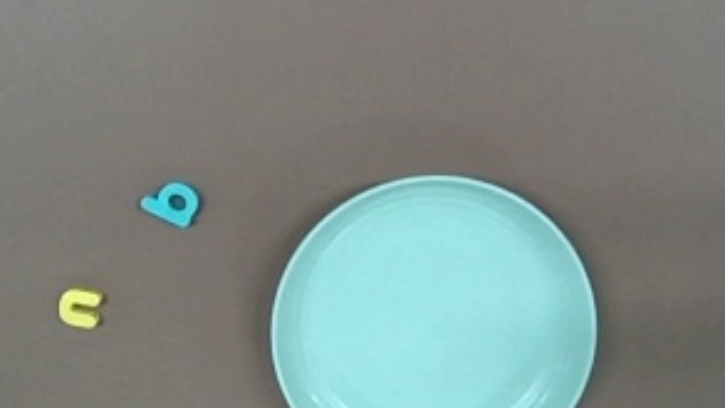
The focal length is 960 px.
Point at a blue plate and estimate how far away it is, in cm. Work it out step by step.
Location: (436, 312)
Edge pixels: (270, 331), (595, 331)
Size in the image = 595 - 270 = 325 px
Real size ~ 19.8 cm
Depth = focal length * real size / size in the image = 960 * 19.8 / 325 = 58.5 cm
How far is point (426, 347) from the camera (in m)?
0.61
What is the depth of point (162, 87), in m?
0.58
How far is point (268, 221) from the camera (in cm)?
59.5
